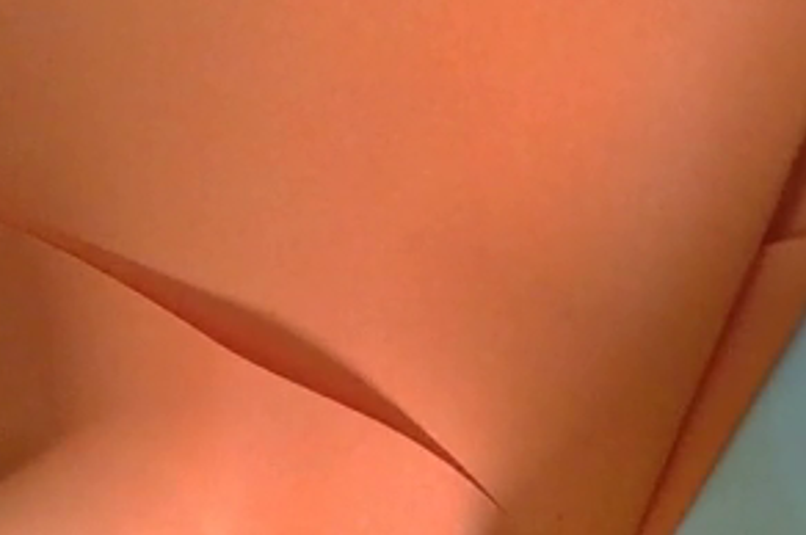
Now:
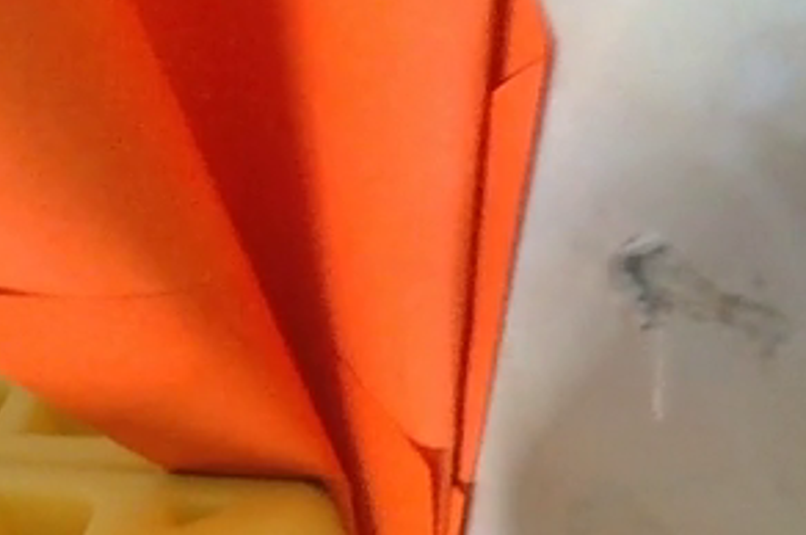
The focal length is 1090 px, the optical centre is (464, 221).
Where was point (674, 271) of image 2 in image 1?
out of view
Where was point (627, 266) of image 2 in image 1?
out of view
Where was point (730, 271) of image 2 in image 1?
out of view
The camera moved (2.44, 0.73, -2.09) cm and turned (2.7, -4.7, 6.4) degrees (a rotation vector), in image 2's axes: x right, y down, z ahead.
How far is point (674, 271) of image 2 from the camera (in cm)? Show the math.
Match in image 1: out of view, so can't triangulate
Depth by eye: about 7.3 cm
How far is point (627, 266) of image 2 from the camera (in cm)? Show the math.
Match in image 1: out of view, so can't triangulate
Depth by eye: about 7.6 cm
